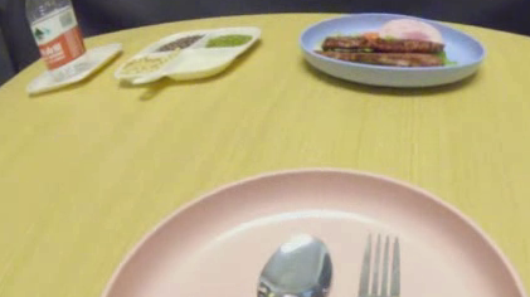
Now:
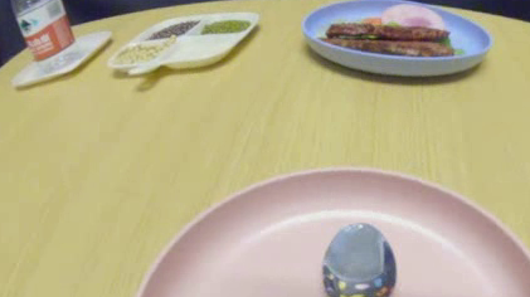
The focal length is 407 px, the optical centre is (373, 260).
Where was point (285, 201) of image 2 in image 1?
[261, 202]
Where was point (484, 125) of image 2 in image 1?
[472, 133]
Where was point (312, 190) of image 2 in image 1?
[288, 191]
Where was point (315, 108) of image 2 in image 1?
[305, 118]
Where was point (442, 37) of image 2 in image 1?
[436, 48]
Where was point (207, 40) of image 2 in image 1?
[209, 53]
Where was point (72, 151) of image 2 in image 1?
[73, 155]
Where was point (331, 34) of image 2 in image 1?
[326, 47]
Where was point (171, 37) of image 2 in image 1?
[176, 49]
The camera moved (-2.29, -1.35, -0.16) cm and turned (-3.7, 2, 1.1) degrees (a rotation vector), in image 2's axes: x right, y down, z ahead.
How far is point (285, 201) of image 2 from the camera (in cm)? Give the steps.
Match in image 1: (261, 202)
Lens distortion: too large to triangulate
Depth by eye ≈ 21.7 cm
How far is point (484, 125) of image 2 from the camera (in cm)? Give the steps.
Match in image 1: (472, 133)
Lens distortion: too large to triangulate
Depth by eye ≈ 31.3 cm
